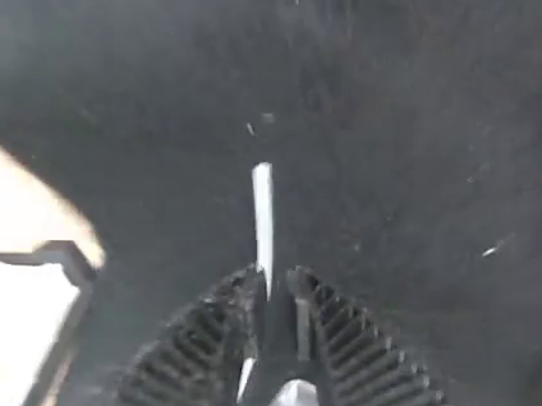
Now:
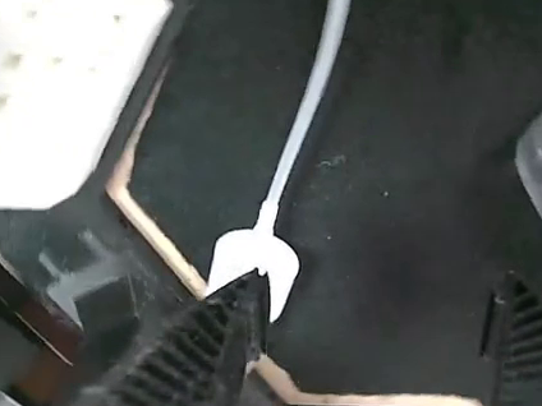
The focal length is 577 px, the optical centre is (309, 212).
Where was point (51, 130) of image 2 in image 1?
out of view
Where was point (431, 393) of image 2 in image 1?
out of view
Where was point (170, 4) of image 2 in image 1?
[77, 290]
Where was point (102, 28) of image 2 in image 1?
[14, 314]
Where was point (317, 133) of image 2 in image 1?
hidden
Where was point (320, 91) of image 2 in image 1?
hidden
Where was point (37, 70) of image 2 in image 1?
out of view
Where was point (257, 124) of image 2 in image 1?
hidden
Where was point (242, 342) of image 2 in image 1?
on the gripper
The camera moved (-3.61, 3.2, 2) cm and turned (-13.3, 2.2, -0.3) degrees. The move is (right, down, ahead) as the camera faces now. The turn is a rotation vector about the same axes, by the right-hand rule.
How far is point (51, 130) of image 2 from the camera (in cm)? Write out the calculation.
In image 1: out of view, so can't triangulate
Depth ≈ 13.8 cm
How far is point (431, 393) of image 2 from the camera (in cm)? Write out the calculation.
In image 1: out of view, so can't triangulate
Depth ≈ 20.3 cm
